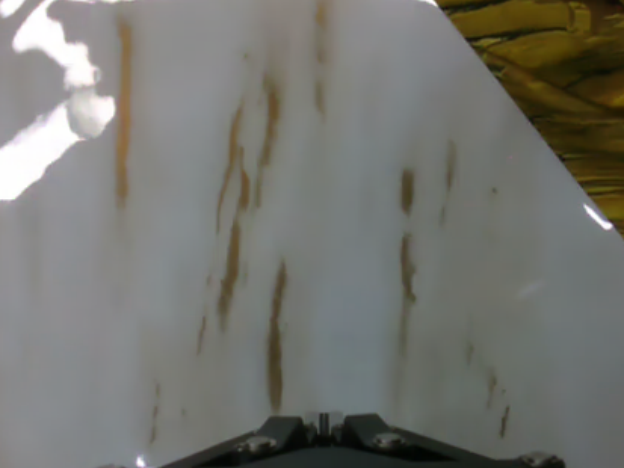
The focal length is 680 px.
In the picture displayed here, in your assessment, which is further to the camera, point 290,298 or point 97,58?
point 97,58

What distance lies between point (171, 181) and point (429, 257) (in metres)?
0.127

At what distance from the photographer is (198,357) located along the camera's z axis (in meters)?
0.323

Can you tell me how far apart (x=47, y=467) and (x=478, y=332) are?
21.8 cm

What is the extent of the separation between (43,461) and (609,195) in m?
0.291

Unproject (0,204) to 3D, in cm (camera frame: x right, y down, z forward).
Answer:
(-15.5, -1.5, 34.7)

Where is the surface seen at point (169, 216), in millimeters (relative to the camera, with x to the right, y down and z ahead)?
(-67, -8, 327)

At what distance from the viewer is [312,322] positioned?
0.311 meters

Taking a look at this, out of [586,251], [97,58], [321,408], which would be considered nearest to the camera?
[586,251]

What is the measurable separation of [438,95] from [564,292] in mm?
100

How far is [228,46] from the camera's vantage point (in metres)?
0.320

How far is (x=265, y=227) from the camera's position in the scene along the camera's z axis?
0.316 meters

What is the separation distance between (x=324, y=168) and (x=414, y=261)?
0.059 meters

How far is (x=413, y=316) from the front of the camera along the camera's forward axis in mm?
300

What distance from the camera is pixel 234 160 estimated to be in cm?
32.0

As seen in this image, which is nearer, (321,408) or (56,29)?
(321,408)

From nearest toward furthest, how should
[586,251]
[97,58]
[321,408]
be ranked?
[586,251]
[321,408]
[97,58]

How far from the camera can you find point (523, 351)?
28.9 centimetres

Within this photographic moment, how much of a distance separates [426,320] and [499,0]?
140 millimetres

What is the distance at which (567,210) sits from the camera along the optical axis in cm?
28.6

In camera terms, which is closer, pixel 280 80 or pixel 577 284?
pixel 577 284

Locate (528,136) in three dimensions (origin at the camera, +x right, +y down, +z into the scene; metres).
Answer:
(0.092, -0.042, 0.289)

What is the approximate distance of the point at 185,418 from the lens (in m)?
0.324
